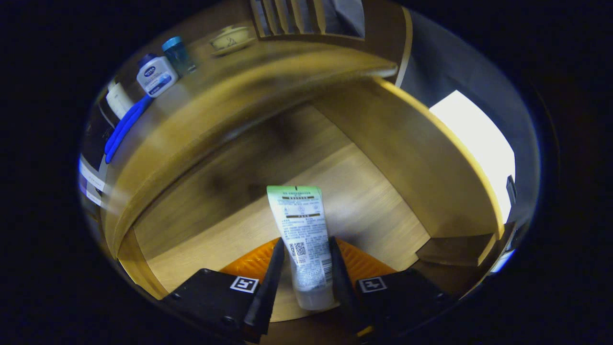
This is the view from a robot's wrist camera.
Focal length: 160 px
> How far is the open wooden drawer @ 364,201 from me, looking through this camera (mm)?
about 149 mm
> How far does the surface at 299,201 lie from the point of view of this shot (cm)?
about 12.4 cm
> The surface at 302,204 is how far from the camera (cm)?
about 12.4 cm
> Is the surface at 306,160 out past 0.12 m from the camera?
yes
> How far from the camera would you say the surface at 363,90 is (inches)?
about 4.0 in
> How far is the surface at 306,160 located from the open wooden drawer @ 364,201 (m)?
about 0.080 m
